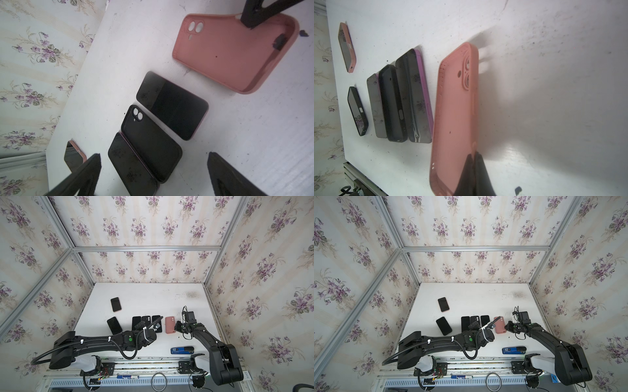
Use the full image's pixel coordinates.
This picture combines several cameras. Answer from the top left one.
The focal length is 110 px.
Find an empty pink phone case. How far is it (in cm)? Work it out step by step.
Pixel: (229, 50)
Edge pixels: (187, 15), (279, 62)
Apparent size = √((279 − 187)² + (62 − 15)²) = 103 px
True size ≈ 15.4 cm
Distance = focal length × true size / apparent size = 110 × 15.4 / 103 = 16.4 cm
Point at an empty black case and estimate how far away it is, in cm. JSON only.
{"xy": [151, 144], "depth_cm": 22.3}
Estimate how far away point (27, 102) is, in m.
0.48
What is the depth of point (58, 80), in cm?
51.3
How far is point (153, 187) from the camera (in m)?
0.20
